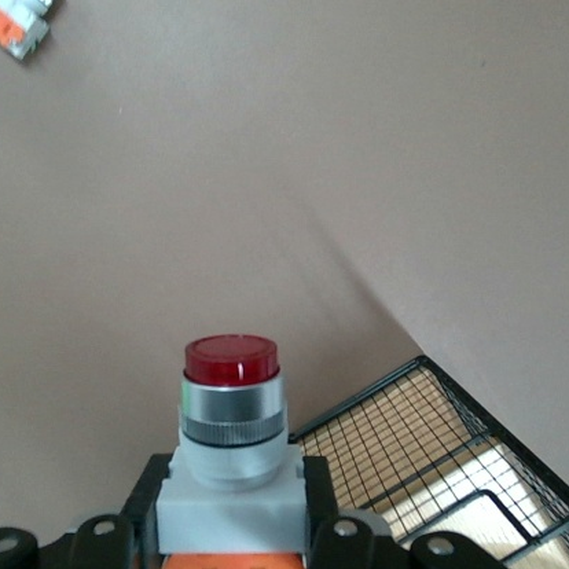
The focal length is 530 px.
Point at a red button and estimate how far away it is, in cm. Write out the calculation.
Pixel: (231, 359)
Edge pixels: (186, 360), (276, 360)
Span in pixels = 276 − 186 = 90 px
Real span ≈ 2.2 cm
Distance = focal length × real span / span in pixels = 530 × 2.2 / 90 = 13.0 cm
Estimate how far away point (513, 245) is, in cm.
49.0
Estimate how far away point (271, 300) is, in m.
0.49
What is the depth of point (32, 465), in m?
0.51
